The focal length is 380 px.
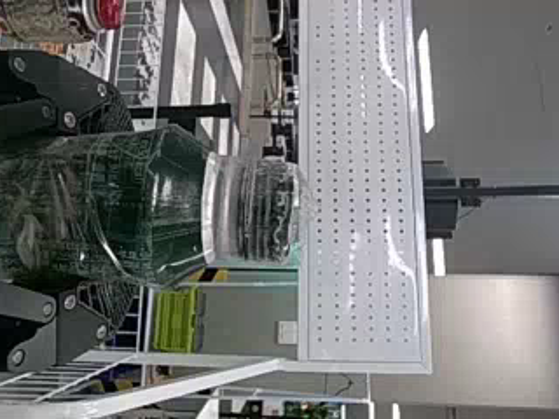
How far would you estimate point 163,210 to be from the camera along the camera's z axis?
11.3 cm

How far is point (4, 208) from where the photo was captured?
0.398 ft

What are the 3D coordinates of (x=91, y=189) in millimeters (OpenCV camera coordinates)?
(-58, -6, 116)

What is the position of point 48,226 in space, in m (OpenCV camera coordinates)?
(-0.074, 0.005, 0.119)

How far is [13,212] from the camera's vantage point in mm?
121

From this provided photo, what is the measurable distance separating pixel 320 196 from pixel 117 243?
472 mm

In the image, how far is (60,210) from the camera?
0.118 metres

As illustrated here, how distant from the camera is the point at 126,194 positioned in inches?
4.44

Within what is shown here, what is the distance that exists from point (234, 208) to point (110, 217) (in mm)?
38

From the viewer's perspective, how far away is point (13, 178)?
12.1 cm

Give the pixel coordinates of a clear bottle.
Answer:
(165, 210)

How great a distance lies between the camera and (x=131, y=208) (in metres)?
0.114

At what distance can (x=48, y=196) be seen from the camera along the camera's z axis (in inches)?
4.67
